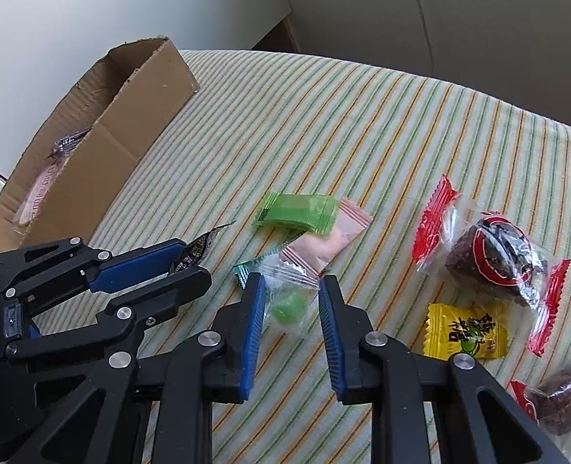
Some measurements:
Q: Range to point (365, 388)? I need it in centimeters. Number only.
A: 7
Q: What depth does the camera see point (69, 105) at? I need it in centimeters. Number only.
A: 27
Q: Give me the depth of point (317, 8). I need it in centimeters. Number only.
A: 48
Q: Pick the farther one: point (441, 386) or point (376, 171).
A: point (376, 171)
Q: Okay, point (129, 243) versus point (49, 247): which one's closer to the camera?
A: point (49, 247)
